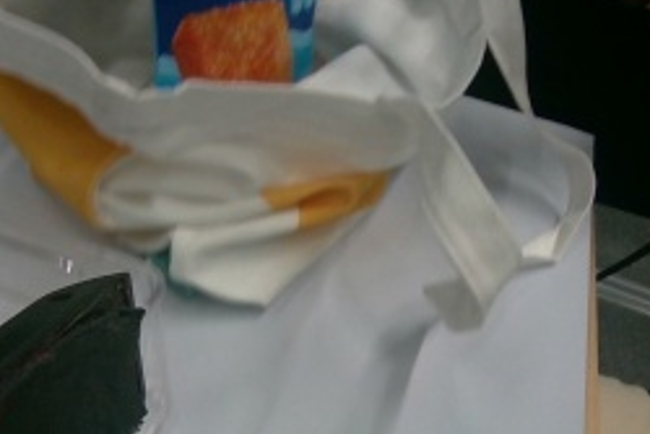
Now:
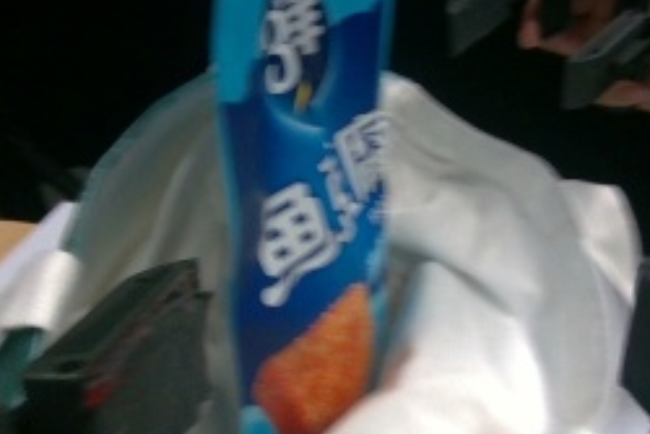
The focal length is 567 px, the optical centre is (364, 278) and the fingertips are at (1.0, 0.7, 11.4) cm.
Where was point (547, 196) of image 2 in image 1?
[467, 2]
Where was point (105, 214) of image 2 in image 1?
out of view
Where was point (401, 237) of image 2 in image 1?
[341, 22]
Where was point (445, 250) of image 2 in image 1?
[376, 37]
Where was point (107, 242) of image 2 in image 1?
out of view
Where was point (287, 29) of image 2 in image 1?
out of view
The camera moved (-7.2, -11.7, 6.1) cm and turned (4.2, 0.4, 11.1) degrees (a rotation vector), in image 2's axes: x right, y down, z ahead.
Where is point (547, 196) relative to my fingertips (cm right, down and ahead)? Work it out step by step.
Same point in image 1: (467, 2)
Lens distortion: small
Without the rotation = (467, 2) rotated by (-4.2, -0.4, -11.1) degrees = (410, 38)
Shift in y = 38 - 196 = -158 px
Pixels from centre = 38 - 278 = -240 px
Depth = (focal length * move down - pixels from centre * move ahead) / shift = (567 * (-11.7) - (-240) * 6.1) / (-158) = (-6633.9 - (-1464)) / (-158) = -5169.9 / (-158) = 32.7 cm
Right of the camera = (x - centre x) * depth / focal length = (547 - 364) * 32.7 / 567 = 10.6 cm
Down from the camera = (y - centre y) * depth / focal length = (196 - 278) * 32.7 / 567 = -4.7 cm
Offset = (right, down, depth) - fingertips = (10.6, -4.7, 32.7) - (1.0, 0.7, 11.4) = (9.6, -5.4, 21.3) cm
Between the fingers? no
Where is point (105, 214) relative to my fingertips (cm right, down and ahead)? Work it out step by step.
Same point in image 1: out of view, so can't triangulate
Depth ~ 20.5 cm
Right of the camera = (x - centre x) * depth / focal length = (105 - 364) * 20.5 / 567 = -9.4 cm
Down from the camera = (y - centre y) * depth / focal length = (214 - 278) * 20.5 / 567 = -2.3 cm
Offset = (right, down, depth) - fingertips = (-9.4, -2.3, 20.5) - (1.0, 0.7, 11.4) = (-10.4, -3.0, 9.1) cm
Between the fingers? no
